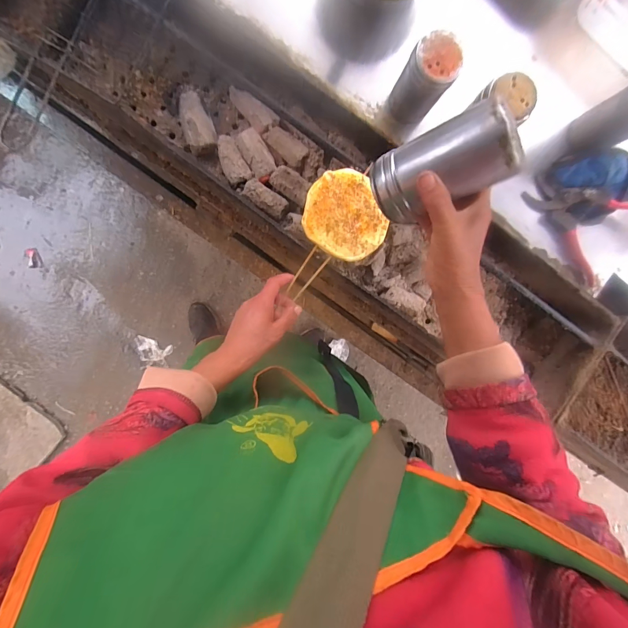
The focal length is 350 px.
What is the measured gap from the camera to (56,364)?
3.965 ft

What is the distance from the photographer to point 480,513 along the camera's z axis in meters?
0.194

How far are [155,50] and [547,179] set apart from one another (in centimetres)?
64.4

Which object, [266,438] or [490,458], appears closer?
[266,438]

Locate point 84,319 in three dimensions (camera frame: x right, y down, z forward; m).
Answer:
(-0.806, 0.019, 1.217)

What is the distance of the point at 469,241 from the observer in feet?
1.085

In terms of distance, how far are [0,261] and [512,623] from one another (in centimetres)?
152.9

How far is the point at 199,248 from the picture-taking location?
119.7 cm

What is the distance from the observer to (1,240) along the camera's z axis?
1.143 meters

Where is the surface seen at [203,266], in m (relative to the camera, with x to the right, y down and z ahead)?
(-0.389, -0.168, 1.220)

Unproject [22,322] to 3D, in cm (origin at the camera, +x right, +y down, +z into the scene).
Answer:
(-99.6, 2.9, 118.4)

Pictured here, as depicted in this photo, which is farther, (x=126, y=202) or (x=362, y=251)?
(x=126, y=202)

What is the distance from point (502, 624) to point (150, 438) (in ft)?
0.980

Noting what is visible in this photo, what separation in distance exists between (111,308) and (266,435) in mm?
1168

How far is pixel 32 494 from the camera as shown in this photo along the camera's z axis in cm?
26.9

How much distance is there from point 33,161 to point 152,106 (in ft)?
2.878

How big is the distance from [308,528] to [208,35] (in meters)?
0.594

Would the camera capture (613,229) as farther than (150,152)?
No

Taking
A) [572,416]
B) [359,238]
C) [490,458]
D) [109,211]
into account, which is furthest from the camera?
[109,211]

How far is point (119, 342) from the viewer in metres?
1.242

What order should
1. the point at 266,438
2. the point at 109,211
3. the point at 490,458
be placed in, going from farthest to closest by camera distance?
the point at 109,211 → the point at 490,458 → the point at 266,438

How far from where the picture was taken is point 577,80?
534 millimetres

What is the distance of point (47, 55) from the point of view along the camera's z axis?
18.37 inches
